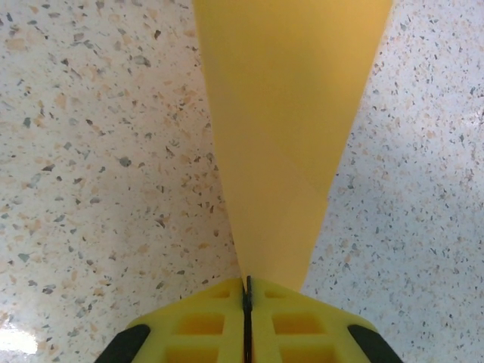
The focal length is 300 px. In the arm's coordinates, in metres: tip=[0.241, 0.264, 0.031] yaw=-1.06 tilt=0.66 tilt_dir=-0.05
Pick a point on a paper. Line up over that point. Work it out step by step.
Paper: at (288, 62)
Spot straight below the gripper: (225, 279)
Error right in the image ≈ 0.029 m
Error up in the image ≈ 0.090 m
Image right, in the arm's axes = (cos(yaw), sin(yaw)) = (cos(-1.06), sin(-1.06)) = (0.489, -0.872)
Image up, in the arm's axes = (-sin(yaw), cos(yaw)) = (0.872, 0.489)
Move = error right * image right + error up * image up = 0.029 * (0.489, -0.872) + 0.090 * (0.872, 0.489) = (0.093, 0.019) m
Target = tip + move = (0.241, 0.264) + (0.093, 0.019) = (0.334, 0.283) m
Length of the move = sqrt(0.093^2 + 0.019^2) = 0.095 m
Already lined up (within 0.02 m)? 0.095 >= 0.02, so no
